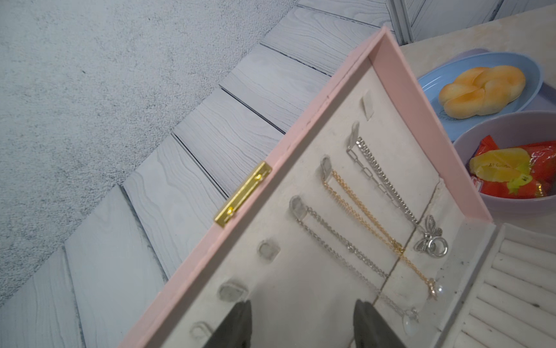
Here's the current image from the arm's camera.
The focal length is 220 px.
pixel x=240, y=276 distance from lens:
9.2 cm
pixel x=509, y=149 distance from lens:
21.3 cm
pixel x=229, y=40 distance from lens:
44.5 cm
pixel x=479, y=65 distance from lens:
34.1 cm
